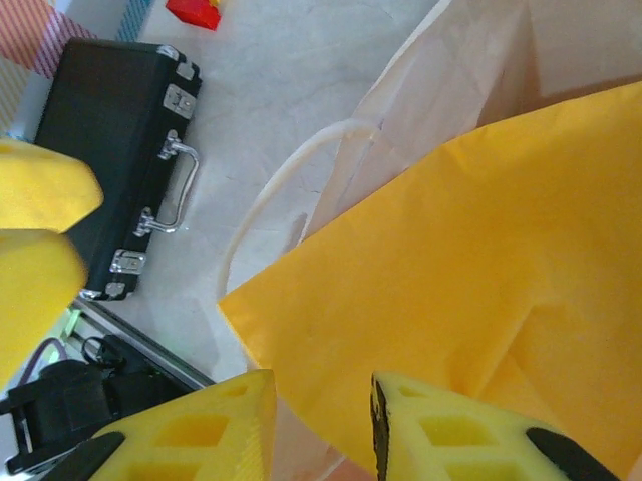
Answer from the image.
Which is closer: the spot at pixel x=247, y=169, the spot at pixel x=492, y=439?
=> The spot at pixel x=492, y=439
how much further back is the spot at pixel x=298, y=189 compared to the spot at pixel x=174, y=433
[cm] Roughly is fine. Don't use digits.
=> Thirty-four centimetres
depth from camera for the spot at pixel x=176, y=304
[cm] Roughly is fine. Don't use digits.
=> Forty-six centimetres
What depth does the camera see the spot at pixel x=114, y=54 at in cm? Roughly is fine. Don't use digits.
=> Forty-six centimetres
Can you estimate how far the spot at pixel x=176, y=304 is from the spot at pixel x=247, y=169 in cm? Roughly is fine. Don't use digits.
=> Eighteen centimetres
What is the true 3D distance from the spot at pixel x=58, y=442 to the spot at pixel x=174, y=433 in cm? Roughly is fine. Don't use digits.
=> Thirty-four centimetres
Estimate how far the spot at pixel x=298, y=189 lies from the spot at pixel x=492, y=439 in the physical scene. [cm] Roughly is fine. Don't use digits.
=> Thirty-six centimetres
